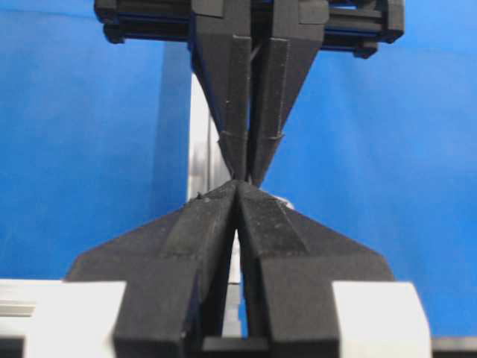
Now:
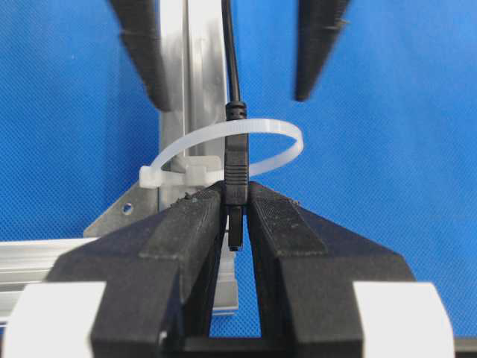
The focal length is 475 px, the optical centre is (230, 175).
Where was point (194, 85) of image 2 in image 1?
[213, 176]
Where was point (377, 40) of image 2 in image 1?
[351, 154]
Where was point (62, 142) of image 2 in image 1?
[105, 214]
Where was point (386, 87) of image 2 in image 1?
[358, 189]
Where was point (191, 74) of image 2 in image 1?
[211, 168]
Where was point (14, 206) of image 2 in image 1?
[64, 260]
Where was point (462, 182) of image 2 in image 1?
[417, 264]
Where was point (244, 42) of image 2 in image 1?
hidden
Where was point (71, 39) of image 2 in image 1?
[118, 138]
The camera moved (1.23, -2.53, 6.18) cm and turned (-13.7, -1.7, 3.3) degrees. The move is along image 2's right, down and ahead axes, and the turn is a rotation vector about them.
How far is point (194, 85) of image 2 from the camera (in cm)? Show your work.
In image 1: (213, 176)
Lens distortion: small
Without the rotation = (213, 176) rotated by (13.7, 1.7, -3.3) degrees = (224, 61)
Shift in x = 224 - 194 = 30 px
Pixels from centre = 224 - 230 = -6 px
Depth = (focal length * move right - pixels from centre * move ahead) / shift = (475 * 1.23 - (-6) * 6.18) / 30 = (584.25 - (-37.08)) / 30 = 621.33 / 30 = 20.7 cm
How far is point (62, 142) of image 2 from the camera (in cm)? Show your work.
In image 1: (105, 214)
Lens distortion: small
Without the rotation = (105, 214) rotated by (13.7, 1.7, -3.3) degrees = (118, 107)
Shift in x = 118 - 62 = 56 px
Pixels from centre = 118 - 230 = -112 px
Depth = (focal length * move right - pixels from centre * move ahead) / shift = (475 * 1.23 - (-112) * 6.18) / 56 = (584.25 - (-692.16)) / 56 = 1276.41 / 56 = 22.8 cm
